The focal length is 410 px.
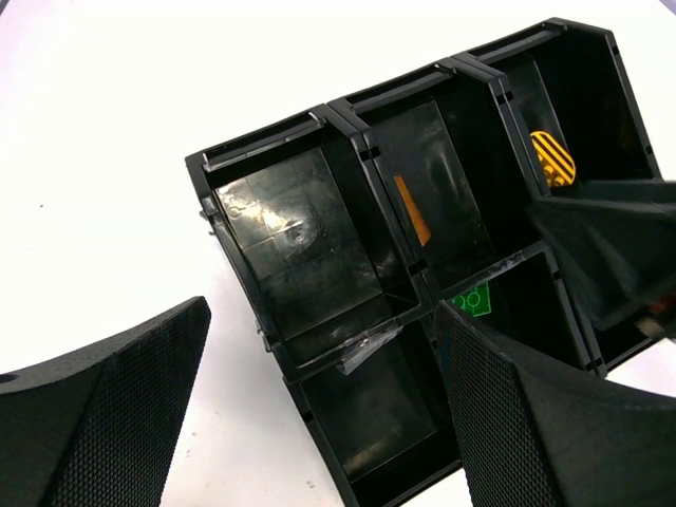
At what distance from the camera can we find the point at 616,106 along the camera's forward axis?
0.358 m

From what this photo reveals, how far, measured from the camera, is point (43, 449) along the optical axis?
69 mm

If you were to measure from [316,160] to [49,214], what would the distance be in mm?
218

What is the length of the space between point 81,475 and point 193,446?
1.018 ft

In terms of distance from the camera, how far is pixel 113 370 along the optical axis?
9.0 cm

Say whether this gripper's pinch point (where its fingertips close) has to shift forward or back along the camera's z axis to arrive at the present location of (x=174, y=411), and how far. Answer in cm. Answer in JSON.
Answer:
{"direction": "back", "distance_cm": 2.7}

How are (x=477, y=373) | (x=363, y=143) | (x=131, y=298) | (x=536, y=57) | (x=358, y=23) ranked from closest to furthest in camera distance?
(x=477, y=373), (x=363, y=143), (x=131, y=298), (x=358, y=23), (x=536, y=57)

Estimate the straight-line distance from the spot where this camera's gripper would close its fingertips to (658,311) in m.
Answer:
0.174

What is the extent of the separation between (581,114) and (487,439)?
401 millimetres

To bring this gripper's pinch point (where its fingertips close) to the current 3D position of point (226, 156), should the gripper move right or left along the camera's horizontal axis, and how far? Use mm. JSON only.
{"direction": "left", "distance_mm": 77}

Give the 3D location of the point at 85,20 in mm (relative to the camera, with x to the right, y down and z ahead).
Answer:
(-196, -184, 319)

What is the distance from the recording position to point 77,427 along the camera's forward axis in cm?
7.8

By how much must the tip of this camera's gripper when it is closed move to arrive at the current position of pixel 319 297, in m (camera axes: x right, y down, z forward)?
(-0.009, 0.019, 0.220)

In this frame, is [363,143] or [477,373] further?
[363,143]

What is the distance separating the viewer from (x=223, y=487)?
14.29 inches

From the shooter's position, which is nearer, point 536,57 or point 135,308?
point 135,308

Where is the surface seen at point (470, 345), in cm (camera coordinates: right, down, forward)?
(3.5, 2.3, 10.7)

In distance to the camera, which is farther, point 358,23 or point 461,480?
point 461,480

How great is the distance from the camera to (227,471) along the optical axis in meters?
0.363

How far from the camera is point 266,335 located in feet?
0.929

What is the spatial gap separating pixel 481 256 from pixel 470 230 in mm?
47

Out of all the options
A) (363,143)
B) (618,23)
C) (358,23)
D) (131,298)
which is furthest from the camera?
(618,23)

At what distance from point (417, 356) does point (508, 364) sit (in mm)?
291

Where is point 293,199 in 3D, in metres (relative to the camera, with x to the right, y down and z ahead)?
(-0.038, -0.050, 0.361)

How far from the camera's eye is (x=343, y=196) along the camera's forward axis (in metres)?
0.366

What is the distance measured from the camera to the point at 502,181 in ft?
1.162

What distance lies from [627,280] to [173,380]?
0.705 feet
